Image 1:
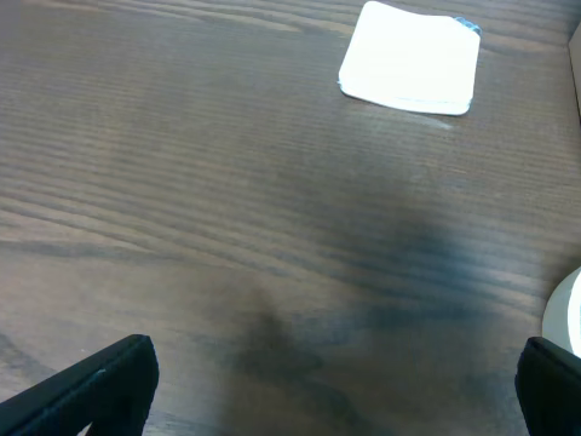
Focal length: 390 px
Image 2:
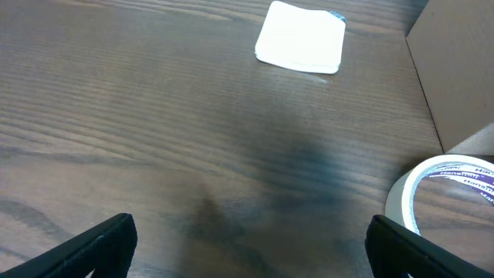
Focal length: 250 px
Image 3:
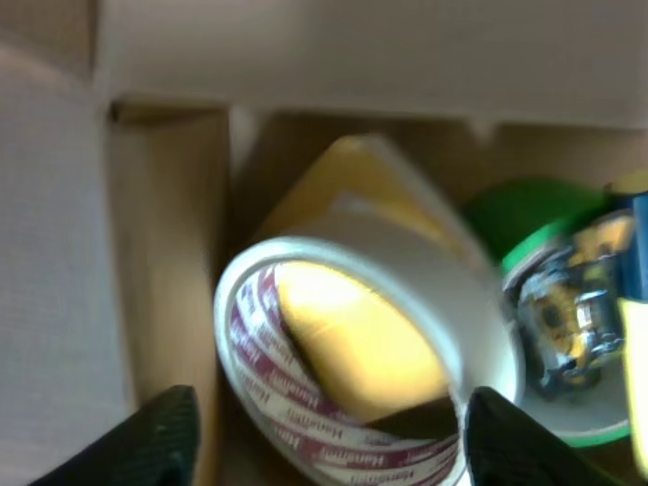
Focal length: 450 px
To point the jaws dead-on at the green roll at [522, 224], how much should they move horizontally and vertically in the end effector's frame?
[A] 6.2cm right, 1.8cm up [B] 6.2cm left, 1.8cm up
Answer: [A] 6.2cm right, 1.8cm up
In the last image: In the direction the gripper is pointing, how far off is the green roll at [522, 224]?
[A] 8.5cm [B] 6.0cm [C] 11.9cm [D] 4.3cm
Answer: [B] 6.0cm
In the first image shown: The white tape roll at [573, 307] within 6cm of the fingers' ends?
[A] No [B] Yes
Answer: [A] No
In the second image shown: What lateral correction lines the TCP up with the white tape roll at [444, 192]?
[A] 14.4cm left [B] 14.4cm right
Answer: [B] 14.4cm right
